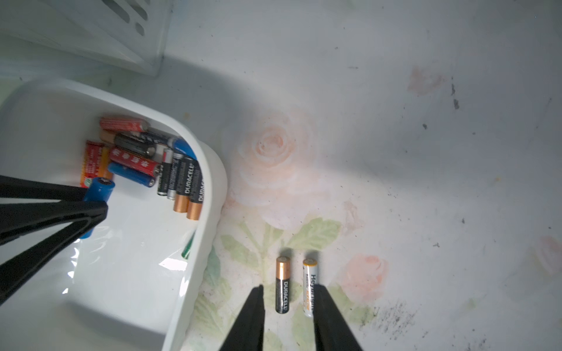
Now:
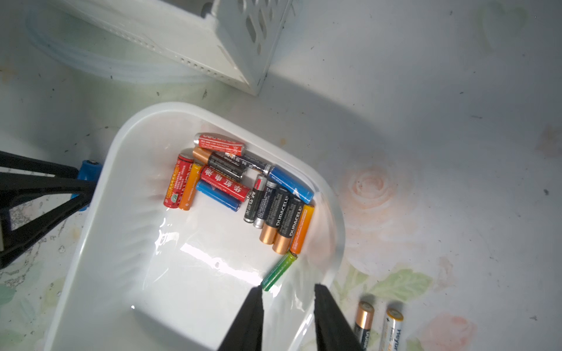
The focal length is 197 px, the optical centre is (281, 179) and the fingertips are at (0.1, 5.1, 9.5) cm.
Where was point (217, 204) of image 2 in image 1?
[131, 183]
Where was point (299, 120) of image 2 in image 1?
[198, 94]
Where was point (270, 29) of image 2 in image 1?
[153, 12]
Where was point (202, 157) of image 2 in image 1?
[110, 140]
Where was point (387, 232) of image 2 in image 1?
[293, 186]
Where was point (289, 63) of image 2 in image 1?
[181, 43]
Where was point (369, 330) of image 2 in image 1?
[288, 281]
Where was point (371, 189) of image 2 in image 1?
[272, 148]
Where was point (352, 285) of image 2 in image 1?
[270, 242]
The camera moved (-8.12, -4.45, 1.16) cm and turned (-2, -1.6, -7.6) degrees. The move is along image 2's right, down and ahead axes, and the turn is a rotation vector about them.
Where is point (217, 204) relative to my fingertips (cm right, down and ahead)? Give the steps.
Match in image 1: (131, 183)
Lens distortion: small
Without the rotation = (131, 183) rotated by (2, 1.6, 7.6) degrees = (140, 157)
Parallax in x = 140 - 217 = -77 px
Pixels from centre = 140 - 281 = -141 px
Depth = (focal length * move right - pixels from centre * move ahead) / parallax = (197 * (-8.12) - (-141) * 1.16) / (-77) = (-1599.64 - (-163.56)) / (-77) = -1436.08 / (-77) = 18.7 cm
Right of the camera: about -6.1 cm
Down from the camera: about 2.2 cm
Offset = (right, down, depth) - fingertips = (-6.1, 2.2, 18.7) - (0.1, 5.1, 9.5) = (-6.2, -2.9, 9.2) cm
Is that point where the fingertips would close? no
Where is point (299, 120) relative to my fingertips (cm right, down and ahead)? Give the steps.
Match in image 1: (198, 94)
Lens distortion: small
Without the rotation = (198, 94) rotated by (2, 1.6, 7.6) degrees = (216, 77)
Parallax in x = 216 - 299 = -83 px
Pixels from centre = 216 - 281 = -65 px
Depth = (focal length * move right - pixels from centre * move ahead) / parallax = (197 * (-8.12) - (-65) * 1.16) / (-83) = (-1599.64 - (-75.4)) / (-83) = -1524.24 / (-83) = 18.4 cm
Right of the camera: about 1.6 cm
Down from the camera: about -5.2 cm
Offset = (right, down, depth) - fingertips = (1.6, -5.2, 18.4) - (0.1, 5.1, 9.5) = (1.5, -10.3, 8.9) cm
Is that point where the fingertips would close? no
